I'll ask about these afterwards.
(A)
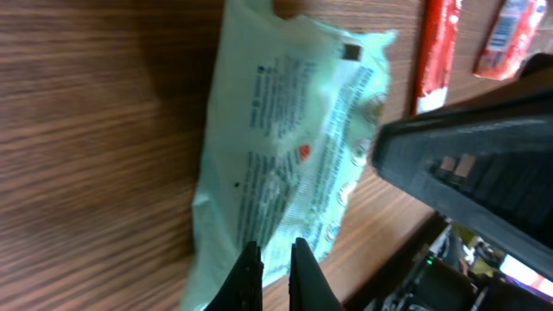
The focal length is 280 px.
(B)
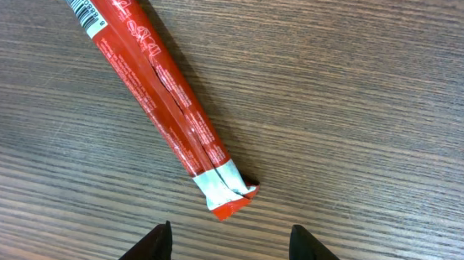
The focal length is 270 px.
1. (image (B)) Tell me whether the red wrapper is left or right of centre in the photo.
Left
